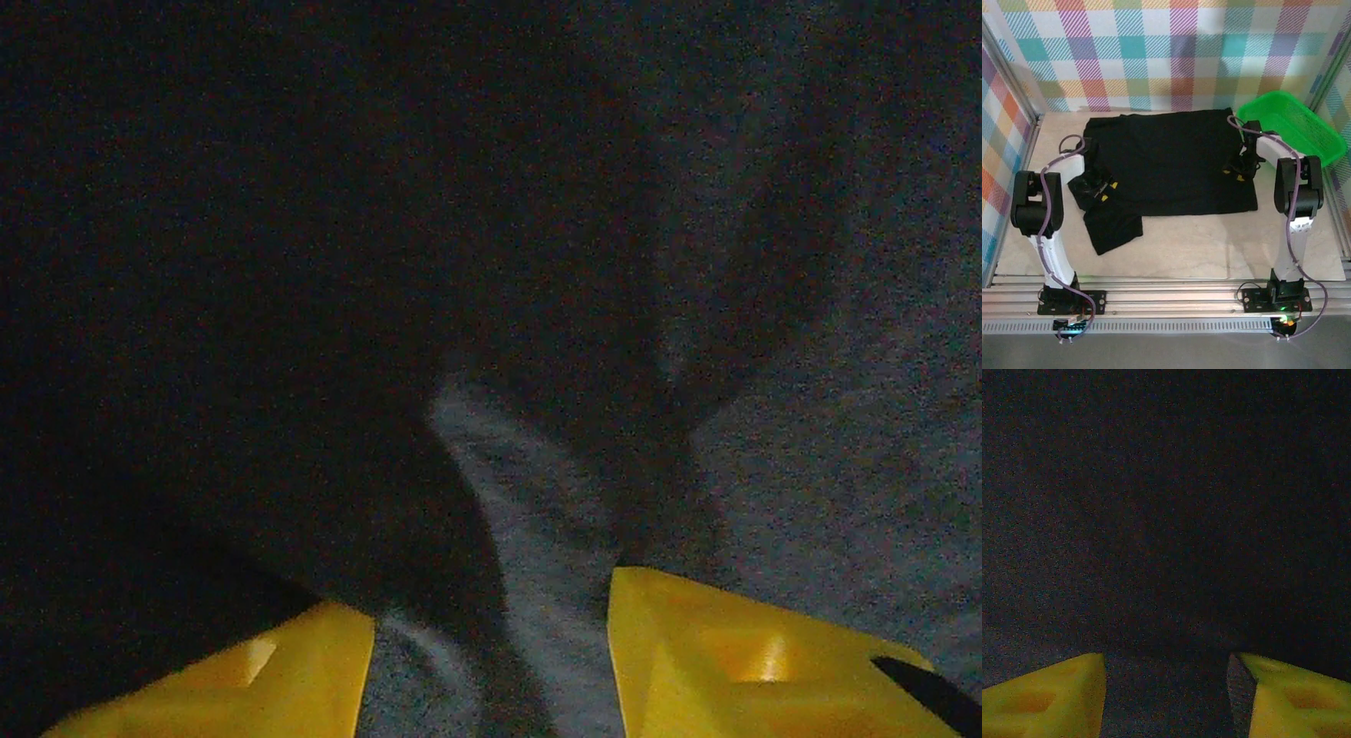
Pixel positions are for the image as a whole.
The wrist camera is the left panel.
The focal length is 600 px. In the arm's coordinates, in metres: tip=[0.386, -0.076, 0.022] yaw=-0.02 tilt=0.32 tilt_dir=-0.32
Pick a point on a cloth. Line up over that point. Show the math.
Cloth: pixel (522, 508)
Spot straight below the gripper: (480, 582)
Gap right in the picture ≈ 0.007 m
Gap up in the picture ≈ 0.014 m
Picture right, in the arm's axes = (cos(yaw), sin(yaw)) = (cos(-0.02), sin(-0.02)) = (1.000, -0.020)
Picture up, in the arm's axes = (-sin(yaw), cos(yaw)) = (0.020, 1.000)
Move = gap right * picture right + gap up * picture up = 0.007 * (1.000, -0.020) + 0.014 * (0.020, 1.000) = (0.007, 0.014) m
Target = tip + move = (0.386, -0.076) + (0.007, 0.014) = (0.393, -0.062) m
Distance to move = sqrt(0.007^2 + 0.014^2) = 0.016 m
Lined up to begin with (within 0.02 m)? 0.016 < 0.02, so yes
